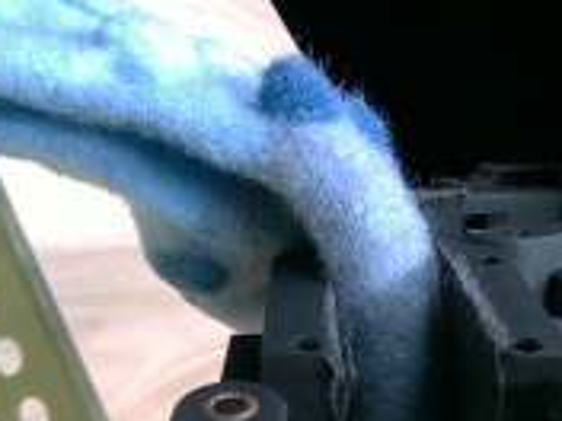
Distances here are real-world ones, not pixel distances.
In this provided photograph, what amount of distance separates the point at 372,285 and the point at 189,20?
1.620 feet

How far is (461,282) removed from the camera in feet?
0.26

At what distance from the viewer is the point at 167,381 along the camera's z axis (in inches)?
11.85

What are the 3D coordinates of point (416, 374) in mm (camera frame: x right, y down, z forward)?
(16, 20, 81)

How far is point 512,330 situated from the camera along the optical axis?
6.8 cm

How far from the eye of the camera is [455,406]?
81mm

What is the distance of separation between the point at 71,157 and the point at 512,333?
5.7 centimetres

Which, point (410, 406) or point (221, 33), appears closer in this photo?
point (410, 406)

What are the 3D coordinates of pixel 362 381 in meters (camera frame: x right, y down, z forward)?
(0.010, 0.020, 0.080)

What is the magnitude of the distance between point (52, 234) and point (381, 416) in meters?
0.24

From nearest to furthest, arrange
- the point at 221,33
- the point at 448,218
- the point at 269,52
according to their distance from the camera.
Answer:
the point at 448,218 → the point at 221,33 → the point at 269,52

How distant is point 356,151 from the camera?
83 millimetres

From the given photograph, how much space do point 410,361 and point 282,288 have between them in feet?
0.06

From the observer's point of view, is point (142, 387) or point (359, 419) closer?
point (359, 419)

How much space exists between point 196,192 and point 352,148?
22 millimetres

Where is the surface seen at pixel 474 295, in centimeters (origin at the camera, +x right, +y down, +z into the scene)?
(2.2, 0.9, 7.6)

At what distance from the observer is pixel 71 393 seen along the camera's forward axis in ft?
0.51

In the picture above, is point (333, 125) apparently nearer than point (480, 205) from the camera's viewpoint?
Yes

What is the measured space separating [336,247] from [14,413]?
0.11 meters

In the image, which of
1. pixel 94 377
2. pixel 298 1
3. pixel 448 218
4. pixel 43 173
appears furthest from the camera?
pixel 298 1

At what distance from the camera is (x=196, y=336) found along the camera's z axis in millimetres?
333

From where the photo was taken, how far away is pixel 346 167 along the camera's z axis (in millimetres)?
84

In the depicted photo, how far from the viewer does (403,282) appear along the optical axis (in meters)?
0.08
